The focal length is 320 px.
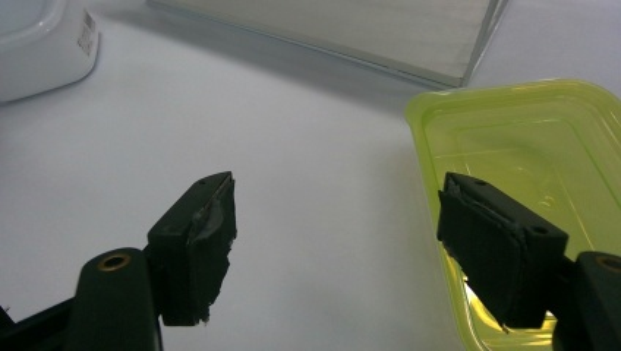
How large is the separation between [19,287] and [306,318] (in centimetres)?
20.8

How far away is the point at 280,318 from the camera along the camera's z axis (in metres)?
0.187

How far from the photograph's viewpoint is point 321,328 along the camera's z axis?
181 millimetres

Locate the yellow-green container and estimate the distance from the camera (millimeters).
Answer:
(526, 138), 220 millimeters

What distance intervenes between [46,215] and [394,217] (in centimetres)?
27.1

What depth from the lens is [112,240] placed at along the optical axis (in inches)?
9.14

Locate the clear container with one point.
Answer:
[37,44]

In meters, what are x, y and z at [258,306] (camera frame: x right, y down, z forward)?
(-0.031, 0.079, 0.193)

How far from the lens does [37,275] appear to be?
22.7 cm

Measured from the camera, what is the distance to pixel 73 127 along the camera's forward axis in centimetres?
29.9

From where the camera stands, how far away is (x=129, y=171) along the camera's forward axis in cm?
26.3

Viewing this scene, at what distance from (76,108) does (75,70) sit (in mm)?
42

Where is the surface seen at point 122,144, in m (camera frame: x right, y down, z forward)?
(-0.166, -0.029, 0.280)

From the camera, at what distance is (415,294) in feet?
0.600

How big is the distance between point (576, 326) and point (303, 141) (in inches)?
8.10

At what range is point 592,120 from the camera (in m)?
0.183

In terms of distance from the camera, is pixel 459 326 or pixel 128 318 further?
pixel 459 326

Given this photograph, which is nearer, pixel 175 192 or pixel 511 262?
pixel 511 262

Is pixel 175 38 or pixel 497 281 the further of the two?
pixel 175 38
